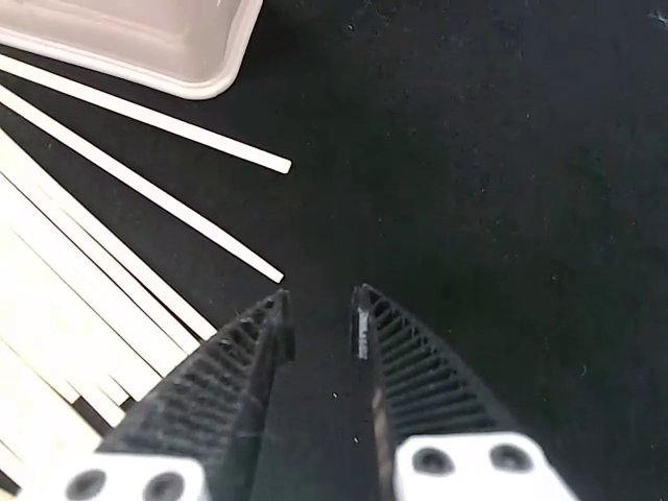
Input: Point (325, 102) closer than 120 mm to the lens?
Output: No
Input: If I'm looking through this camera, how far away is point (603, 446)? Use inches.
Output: I'd say 7.3 in.
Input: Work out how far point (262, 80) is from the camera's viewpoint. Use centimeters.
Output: Its depth is about 20.6 cm.
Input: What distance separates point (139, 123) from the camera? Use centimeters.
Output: 19.6 cm.
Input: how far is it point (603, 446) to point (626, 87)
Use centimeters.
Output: Around 16.2 cm, point to point.
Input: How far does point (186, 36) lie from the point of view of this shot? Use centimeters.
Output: It's 16.7 cm away.
